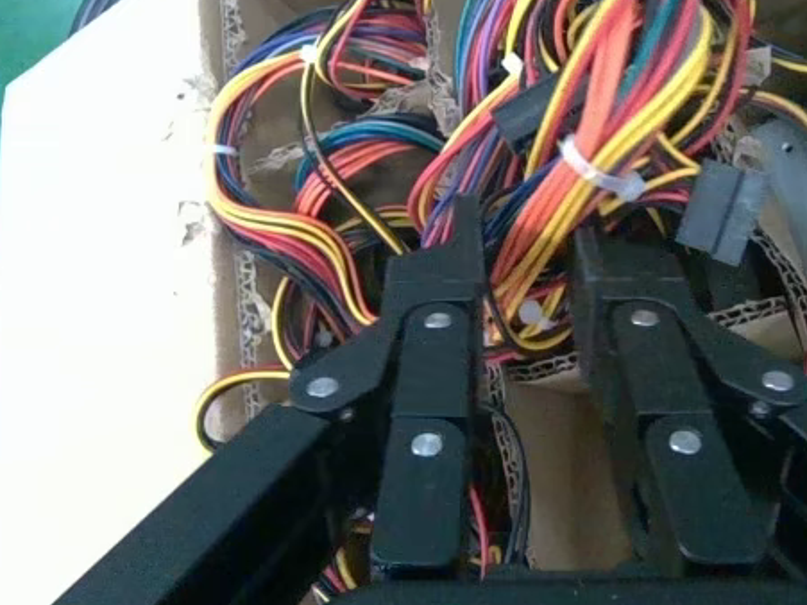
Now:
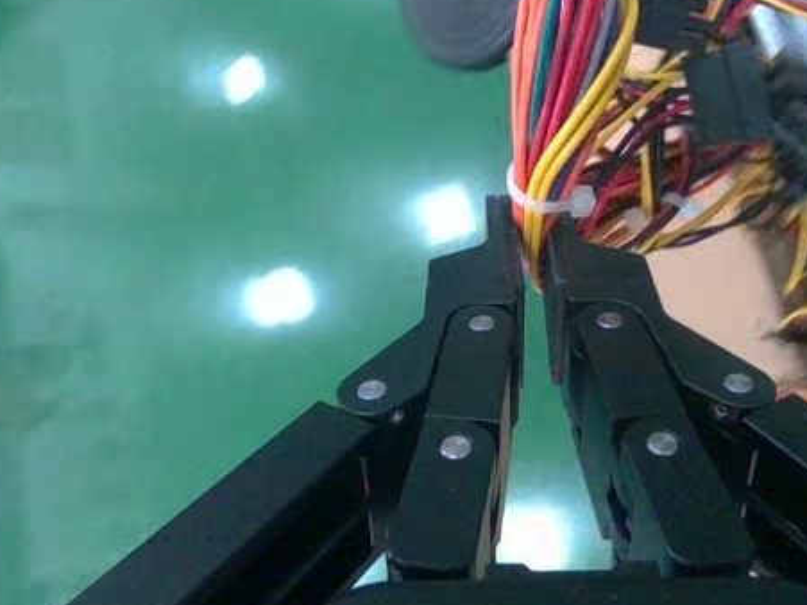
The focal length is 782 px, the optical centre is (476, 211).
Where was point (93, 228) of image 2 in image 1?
out of view
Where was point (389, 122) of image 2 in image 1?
hidden
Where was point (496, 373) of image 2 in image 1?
on the gripper
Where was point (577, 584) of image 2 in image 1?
on the gripper
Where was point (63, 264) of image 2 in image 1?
out of view
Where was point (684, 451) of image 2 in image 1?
on the gripper
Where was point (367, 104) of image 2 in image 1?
hidden
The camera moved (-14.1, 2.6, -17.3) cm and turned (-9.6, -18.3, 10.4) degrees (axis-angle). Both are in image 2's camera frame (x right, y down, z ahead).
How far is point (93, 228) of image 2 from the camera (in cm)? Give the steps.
Match in image 1: out of view, so can't triangulate
Depth by eye ≈ 316.4 cm
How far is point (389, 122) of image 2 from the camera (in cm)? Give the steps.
Match in image 1: hidden, so can't triangulate
Depth by eye ≈ 211.4 cm
